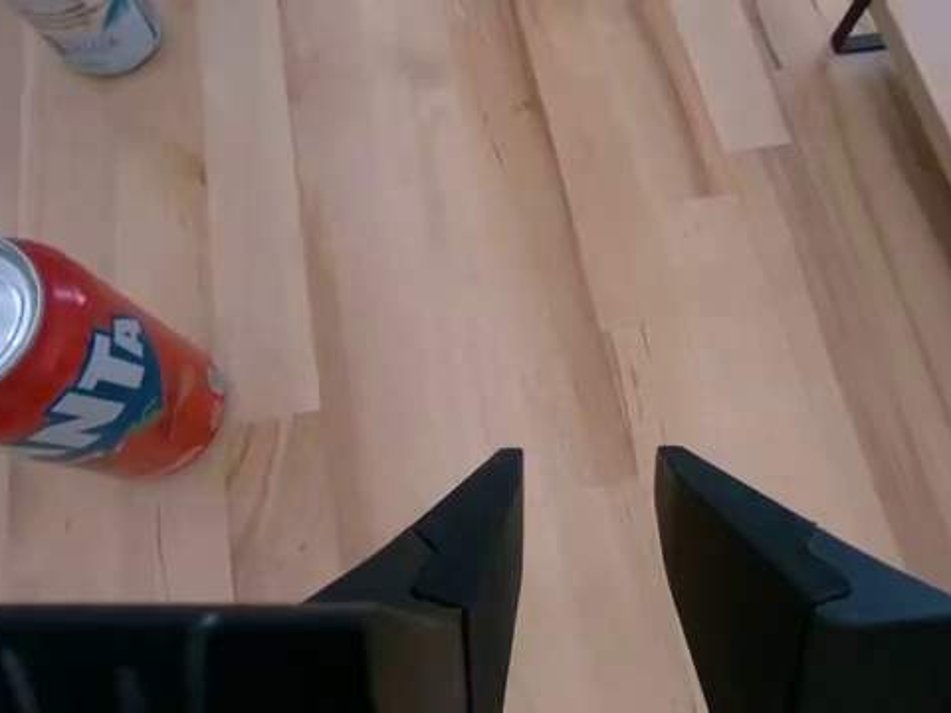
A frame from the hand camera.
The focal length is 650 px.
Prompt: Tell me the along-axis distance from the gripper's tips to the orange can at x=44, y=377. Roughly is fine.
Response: about 0.08 meters

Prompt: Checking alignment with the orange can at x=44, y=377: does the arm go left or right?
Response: left

